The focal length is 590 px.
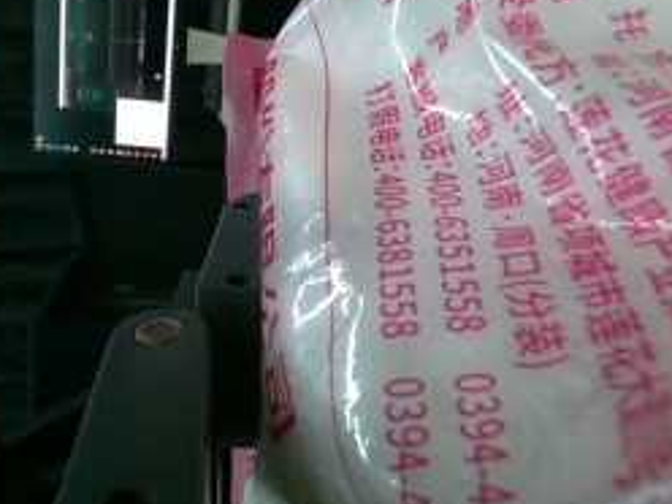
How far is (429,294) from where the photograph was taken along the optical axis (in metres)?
0.08

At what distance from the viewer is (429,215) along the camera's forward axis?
8.5cm

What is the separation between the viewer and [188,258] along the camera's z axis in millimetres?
2380

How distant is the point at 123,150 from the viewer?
6.774 feet

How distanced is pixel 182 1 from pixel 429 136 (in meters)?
2.09

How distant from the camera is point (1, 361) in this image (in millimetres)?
2628

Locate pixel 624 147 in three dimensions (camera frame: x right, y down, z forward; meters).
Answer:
(0.040, -0.015, 0.082)

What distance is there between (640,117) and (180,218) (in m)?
2.32

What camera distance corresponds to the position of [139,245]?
2.34m

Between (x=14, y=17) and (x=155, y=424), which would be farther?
(x=14, y=17)

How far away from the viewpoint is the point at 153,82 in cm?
199.3

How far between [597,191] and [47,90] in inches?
87.21

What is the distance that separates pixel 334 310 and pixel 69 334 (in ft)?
6.53

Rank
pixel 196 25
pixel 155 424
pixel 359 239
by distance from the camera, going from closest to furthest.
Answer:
pixel 155 424 → pixel 359 239 → pixel 196 25

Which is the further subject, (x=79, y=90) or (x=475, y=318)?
(x=79, y=90)

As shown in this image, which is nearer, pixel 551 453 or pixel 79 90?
pixel 551 453

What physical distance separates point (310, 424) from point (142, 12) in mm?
2121

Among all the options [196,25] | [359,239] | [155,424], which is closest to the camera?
[155,424]

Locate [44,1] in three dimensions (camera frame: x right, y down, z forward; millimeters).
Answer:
(-956, -823, 1878)

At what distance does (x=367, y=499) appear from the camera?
70 millimetres

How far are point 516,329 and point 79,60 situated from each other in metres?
2.17

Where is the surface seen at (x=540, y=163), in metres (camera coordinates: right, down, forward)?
(0.030, -0.013, 0.086)

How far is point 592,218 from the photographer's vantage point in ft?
0.27
